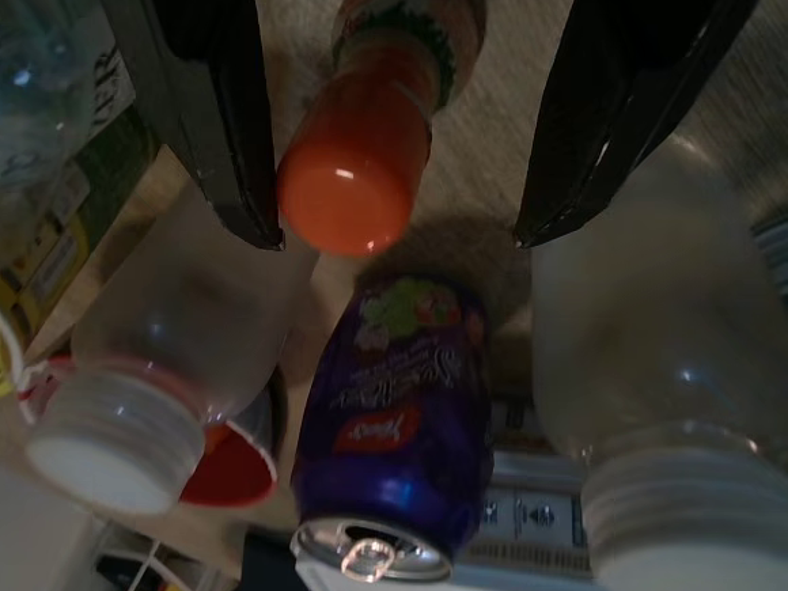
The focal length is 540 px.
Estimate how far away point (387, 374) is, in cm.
18.5
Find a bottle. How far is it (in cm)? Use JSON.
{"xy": [662, 326], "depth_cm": 11.4}
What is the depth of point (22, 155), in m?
0.10
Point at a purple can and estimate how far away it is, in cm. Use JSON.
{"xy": [394, 455], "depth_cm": 15.4}
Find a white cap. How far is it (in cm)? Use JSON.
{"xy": [116, 442], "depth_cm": 11.7}
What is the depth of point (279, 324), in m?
0.16
